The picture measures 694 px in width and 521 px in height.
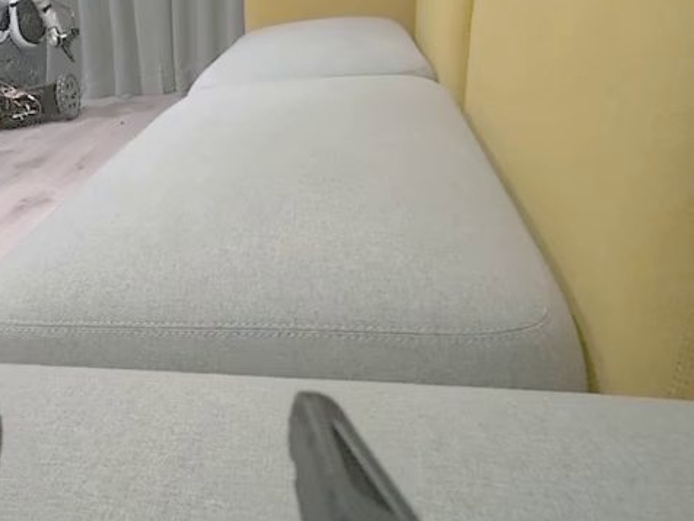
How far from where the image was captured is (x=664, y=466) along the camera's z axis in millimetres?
373

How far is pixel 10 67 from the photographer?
10.433 feet

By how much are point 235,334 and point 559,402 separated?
0.831 feet

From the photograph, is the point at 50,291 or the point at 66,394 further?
the point at 50,291

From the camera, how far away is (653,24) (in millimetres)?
605

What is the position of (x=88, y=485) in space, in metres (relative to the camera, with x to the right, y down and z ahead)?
(-0.121, 0.108, 0.322)

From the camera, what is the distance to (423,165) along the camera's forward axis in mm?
935

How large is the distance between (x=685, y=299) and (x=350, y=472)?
1.675 feet

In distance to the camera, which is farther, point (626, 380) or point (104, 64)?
point (104, 64)

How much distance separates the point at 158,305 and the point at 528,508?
37.0 cm

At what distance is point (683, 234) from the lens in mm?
549

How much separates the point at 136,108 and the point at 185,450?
3306 mm

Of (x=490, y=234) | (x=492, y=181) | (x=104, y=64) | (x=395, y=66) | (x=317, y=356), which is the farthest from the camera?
(x=104, y=64)

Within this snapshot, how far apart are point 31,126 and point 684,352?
3138 mm

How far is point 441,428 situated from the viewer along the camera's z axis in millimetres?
394

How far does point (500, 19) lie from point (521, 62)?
0.717 feet

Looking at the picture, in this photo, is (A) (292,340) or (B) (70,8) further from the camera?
(B) (70,8)

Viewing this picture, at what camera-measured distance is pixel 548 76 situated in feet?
2.89

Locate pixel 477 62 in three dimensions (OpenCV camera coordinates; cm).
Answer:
(20.8, -33.3, 139.6)

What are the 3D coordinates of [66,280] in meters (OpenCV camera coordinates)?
(-0.255, 0.015, 0.634)

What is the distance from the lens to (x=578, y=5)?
2.619 ft

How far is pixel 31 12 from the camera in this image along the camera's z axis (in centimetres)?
319.9

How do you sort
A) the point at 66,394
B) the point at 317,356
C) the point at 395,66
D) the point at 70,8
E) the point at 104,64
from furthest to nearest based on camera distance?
the point at 104,64 → the point at 70,8 → the point at 395,66 → the point at 317,356 → the point at 66,394
